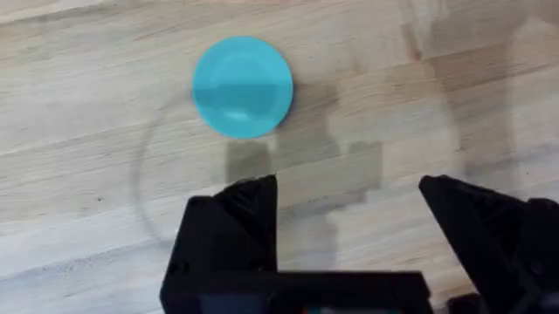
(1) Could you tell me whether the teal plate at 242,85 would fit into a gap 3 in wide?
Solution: no
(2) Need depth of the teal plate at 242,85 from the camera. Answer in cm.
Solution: approximately 37.1 cm
